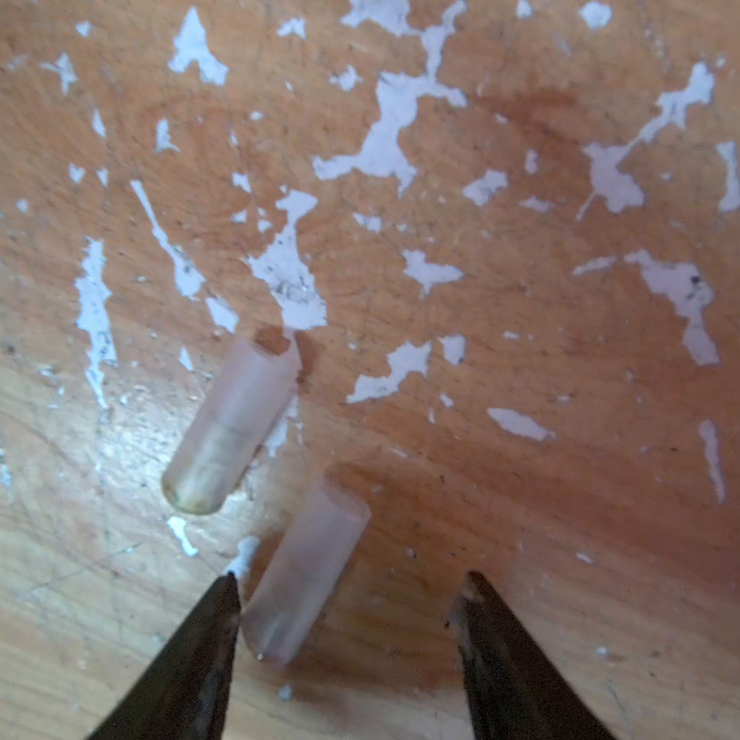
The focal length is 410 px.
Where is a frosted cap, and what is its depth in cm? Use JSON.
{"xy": [312, 556], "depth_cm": 9.2}
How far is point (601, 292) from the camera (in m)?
0.098
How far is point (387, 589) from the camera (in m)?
0.103
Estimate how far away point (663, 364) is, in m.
0.099
